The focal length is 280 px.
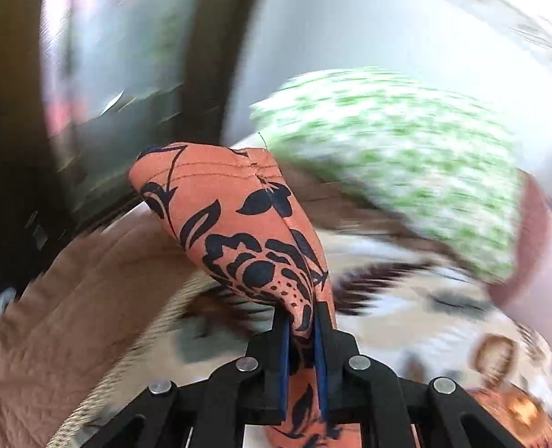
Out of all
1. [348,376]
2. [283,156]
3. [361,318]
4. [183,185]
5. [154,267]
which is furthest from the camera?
[283,156]

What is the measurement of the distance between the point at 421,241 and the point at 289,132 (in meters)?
0.273

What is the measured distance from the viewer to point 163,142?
763mm

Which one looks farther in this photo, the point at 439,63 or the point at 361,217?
the point at 439,63

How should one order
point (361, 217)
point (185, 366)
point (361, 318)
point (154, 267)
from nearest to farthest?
1. point (185, 366)
2. point (154, 267)
3. point (361, 318)
4. point (361, 217)

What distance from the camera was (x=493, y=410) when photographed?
0.254 metres

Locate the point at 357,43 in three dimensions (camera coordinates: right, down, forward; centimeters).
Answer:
(22.0, -52.2, 65.0)

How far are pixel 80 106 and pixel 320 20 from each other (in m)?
0.686

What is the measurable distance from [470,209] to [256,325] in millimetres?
364

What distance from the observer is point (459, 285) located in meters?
0.405

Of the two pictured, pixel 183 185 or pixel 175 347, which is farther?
pixel 175 347

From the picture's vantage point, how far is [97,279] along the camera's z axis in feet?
0.857

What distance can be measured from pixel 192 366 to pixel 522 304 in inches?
25.57

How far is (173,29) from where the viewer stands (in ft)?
1.699

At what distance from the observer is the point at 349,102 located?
41.4 centimetres

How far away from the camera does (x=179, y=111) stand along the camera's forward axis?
0.739m

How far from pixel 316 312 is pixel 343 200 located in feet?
0.982

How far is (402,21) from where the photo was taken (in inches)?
21.34

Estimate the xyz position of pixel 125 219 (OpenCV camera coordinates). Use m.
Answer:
(-0.188, -0.008, 0.312)

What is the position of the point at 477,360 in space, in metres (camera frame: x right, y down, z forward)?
(0.331, 0.224, 0.328)

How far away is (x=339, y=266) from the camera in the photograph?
1.196 feet

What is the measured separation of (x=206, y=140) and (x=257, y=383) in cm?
94.0
